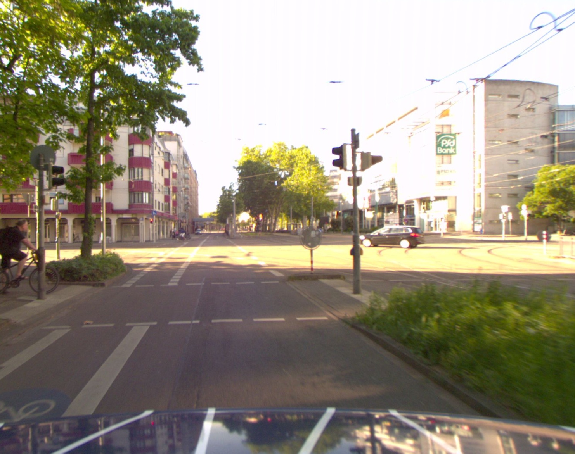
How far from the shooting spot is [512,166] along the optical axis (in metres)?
66.5

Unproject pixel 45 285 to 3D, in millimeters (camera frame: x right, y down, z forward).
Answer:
(-5760, 1403, 7370)

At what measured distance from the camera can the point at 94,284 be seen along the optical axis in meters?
9.29

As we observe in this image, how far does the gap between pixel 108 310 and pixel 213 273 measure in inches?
238

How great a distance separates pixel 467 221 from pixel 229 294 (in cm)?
6952

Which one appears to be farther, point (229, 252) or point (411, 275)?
point (229, 252)

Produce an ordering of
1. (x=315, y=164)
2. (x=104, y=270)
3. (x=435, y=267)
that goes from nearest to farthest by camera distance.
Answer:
(x=104, y=270) → (x=435, y=267) → (x=315, y=164)

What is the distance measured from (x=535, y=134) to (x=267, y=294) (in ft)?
241

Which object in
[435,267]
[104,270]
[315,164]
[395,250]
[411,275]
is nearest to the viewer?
[104,270]

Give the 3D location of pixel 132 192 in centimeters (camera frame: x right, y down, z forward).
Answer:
(-1819, -410, 3856)

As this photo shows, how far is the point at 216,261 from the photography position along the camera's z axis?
16.9 meters

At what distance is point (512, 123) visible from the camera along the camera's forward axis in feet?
218

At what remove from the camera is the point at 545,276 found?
13.2m

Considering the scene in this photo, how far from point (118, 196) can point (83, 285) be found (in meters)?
32.9

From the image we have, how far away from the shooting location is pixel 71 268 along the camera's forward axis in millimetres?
9405

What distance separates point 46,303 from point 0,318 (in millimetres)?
1437

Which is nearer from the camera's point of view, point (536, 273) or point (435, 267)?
point (536, 273)

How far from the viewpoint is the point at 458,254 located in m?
21.5

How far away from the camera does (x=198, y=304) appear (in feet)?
24.7

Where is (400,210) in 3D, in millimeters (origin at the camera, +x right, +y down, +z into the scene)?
(23177, -3514, 84419)

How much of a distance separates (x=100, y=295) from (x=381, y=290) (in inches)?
286

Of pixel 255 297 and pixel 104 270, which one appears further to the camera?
pixel 104 270

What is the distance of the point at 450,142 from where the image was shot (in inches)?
2732
